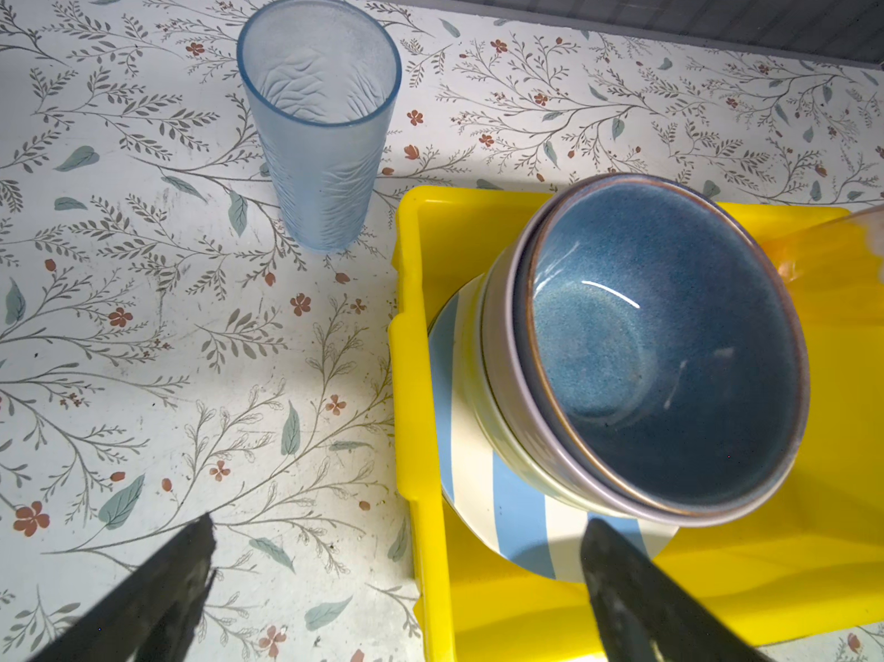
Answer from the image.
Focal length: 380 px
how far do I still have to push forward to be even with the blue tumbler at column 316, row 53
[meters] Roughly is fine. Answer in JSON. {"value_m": 0.21}
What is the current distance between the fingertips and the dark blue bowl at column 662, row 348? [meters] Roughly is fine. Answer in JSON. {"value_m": 0.21}
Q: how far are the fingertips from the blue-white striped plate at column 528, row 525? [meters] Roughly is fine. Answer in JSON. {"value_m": 0.17}
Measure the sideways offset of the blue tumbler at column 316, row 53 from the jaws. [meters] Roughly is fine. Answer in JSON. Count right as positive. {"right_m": -0.04}
